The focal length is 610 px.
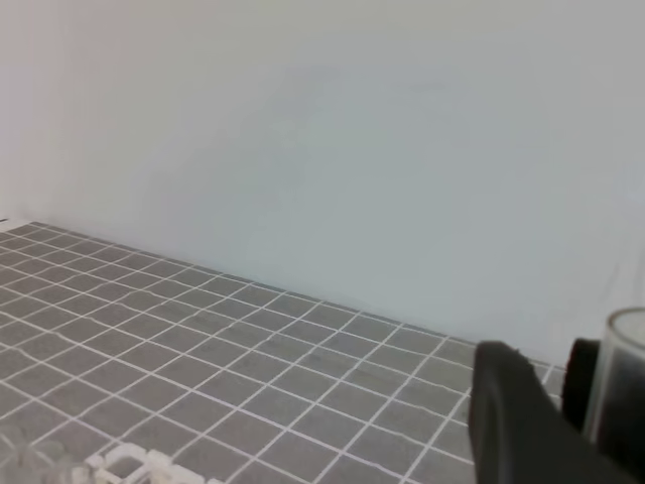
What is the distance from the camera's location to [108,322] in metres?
0.606

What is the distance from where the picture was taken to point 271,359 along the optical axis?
543 mm

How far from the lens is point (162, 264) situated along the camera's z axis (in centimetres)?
75.2

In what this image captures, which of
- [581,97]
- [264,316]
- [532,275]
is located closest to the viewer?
[581,97]

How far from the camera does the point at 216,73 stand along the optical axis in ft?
2.116

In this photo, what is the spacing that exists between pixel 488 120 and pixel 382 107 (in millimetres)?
97

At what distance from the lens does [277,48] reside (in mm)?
597

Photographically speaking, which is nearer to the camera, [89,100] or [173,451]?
[173,451]

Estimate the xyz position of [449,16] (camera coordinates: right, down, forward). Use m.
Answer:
(0.113, -0.198, 0.504)

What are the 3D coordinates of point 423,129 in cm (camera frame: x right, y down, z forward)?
(10.0, -11.5, 54.7)

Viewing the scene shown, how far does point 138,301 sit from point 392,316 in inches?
10.52

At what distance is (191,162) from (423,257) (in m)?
0.293

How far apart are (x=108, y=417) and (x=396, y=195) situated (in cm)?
31.7

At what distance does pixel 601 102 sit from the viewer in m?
0.468

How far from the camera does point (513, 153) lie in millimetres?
513

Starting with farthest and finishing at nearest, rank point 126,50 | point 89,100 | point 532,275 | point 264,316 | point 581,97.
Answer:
point 89,100
point 126,50
point 264,316
point 532,275
point 581,97

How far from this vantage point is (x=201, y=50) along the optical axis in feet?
2.122

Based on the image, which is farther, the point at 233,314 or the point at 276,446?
the point at 233,314

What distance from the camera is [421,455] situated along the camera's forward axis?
426 millimetres

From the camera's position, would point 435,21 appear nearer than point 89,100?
Yes

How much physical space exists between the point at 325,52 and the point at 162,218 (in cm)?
30.8

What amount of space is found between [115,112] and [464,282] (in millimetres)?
461

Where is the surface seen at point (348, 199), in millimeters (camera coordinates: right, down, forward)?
(36, -60, 611)
